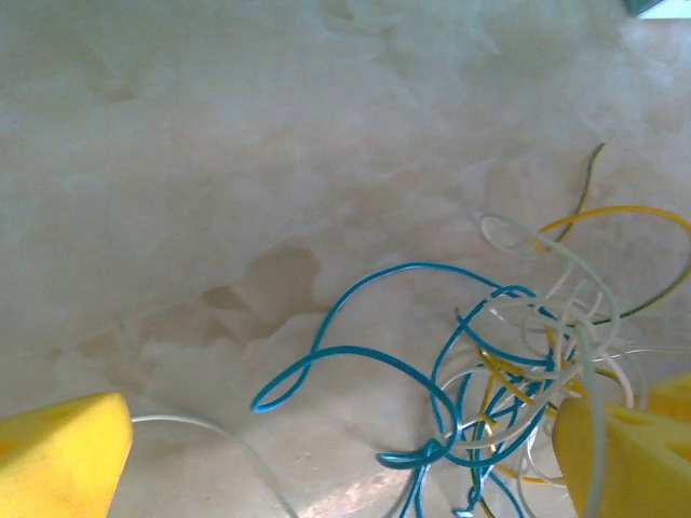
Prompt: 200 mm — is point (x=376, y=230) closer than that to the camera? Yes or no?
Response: yes

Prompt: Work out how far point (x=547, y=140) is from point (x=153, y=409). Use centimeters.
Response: Somewhere around 19.1 cm.

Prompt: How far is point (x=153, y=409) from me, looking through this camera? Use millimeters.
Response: The depth is 123 mm.

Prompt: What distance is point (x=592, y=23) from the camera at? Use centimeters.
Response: Estimated at 21.1 cm.

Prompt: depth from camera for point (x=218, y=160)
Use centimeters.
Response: It's roughly 13.8 cm from the lens.

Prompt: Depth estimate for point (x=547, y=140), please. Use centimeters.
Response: Maybe 19.1 cm.

